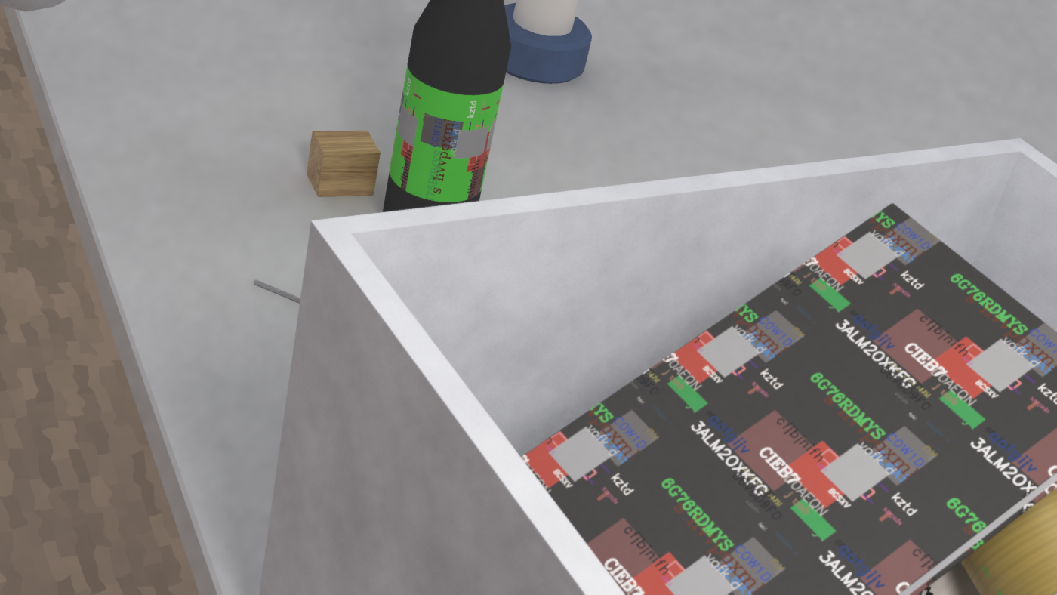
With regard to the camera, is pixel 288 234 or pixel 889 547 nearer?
pixel 889 547

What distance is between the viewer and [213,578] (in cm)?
71.6

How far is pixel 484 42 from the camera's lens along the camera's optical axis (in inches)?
35.62

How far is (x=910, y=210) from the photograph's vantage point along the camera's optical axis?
73.2 centimetres

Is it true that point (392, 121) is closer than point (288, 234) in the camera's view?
No

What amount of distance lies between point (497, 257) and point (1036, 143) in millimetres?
838

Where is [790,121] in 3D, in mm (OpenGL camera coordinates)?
(213, 143, -1252)

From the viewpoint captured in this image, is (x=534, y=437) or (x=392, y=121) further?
(x=392, y=121)

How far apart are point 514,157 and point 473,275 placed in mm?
504

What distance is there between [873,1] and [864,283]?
39.73 inches

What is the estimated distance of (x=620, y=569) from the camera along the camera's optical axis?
1.713 feet

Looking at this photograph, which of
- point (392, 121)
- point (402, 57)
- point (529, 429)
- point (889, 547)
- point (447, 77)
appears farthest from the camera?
point (402, 57)

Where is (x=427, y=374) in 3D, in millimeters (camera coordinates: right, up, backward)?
(-33, -25, -507)

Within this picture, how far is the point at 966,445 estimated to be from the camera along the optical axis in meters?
0.530

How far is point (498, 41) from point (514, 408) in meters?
0.312

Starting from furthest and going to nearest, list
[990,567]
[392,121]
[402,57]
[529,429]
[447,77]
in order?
[402,57]
[392,121]
[447,77]
[529,429]
[990,567]

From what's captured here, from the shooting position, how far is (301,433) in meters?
0.608

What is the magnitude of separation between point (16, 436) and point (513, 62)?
78.7 centimetres

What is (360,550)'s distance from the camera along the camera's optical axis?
22.55 inches

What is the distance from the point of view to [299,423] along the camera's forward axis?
60.9cm

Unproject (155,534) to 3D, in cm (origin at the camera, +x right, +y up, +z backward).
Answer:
(-38.6, -24.5, -159.1)

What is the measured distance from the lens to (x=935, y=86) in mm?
1373

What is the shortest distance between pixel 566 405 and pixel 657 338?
2.02 inches
